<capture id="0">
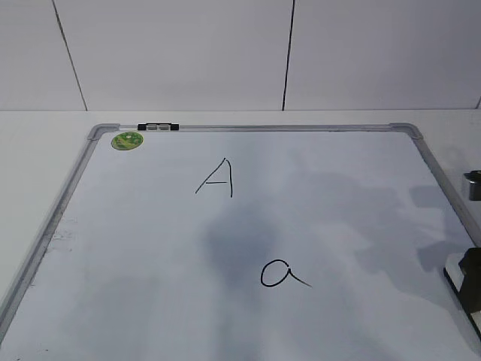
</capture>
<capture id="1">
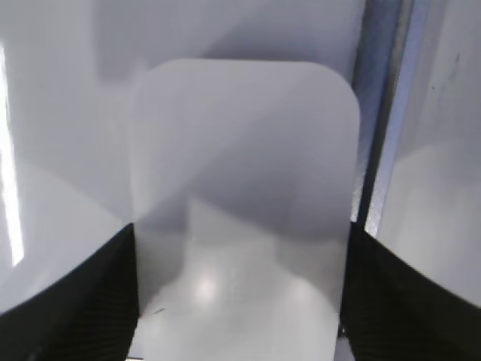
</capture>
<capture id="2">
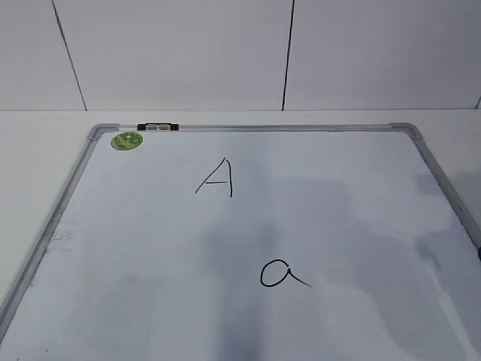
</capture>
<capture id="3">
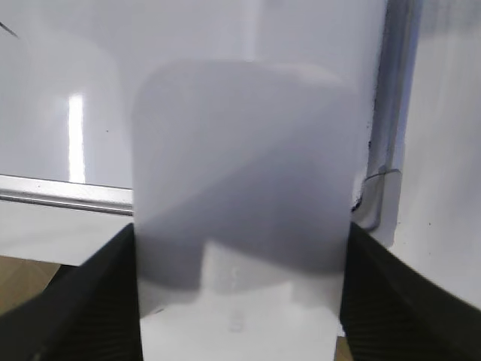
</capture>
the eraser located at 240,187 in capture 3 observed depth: 10.3 cm
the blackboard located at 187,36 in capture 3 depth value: 22.7 cm
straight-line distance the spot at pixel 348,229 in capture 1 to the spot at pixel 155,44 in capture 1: 8.4 cm
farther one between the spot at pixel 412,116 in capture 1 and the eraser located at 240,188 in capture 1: the spot at pixel 412,116 in capture 1
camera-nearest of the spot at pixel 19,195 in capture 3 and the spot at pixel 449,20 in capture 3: the spot at pixel 449,20 in capture 3
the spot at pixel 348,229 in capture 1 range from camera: 10.6 cm
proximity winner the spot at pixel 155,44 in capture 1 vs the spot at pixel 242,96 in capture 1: the spot at pixel 242,96 in capture 1
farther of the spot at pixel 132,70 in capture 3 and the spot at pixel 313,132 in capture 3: the spot at pixel 132,70 in capture 3
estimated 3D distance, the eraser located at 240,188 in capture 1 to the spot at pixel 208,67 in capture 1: 3.4 cm
